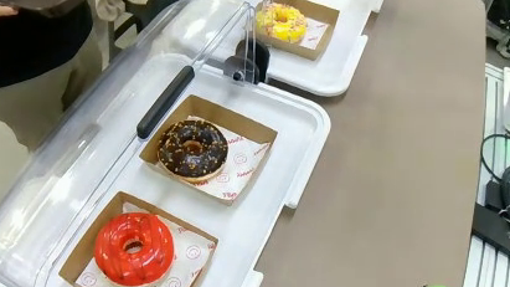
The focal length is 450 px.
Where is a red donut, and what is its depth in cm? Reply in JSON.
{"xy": [134, 246], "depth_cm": 50.6}
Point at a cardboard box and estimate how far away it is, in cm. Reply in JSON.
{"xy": [313, 10], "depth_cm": 80.0}
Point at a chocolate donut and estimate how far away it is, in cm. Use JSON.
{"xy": [195, 147], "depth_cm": 58.8}
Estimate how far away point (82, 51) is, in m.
0.939
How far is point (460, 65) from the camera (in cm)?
79.1
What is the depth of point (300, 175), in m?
0.582
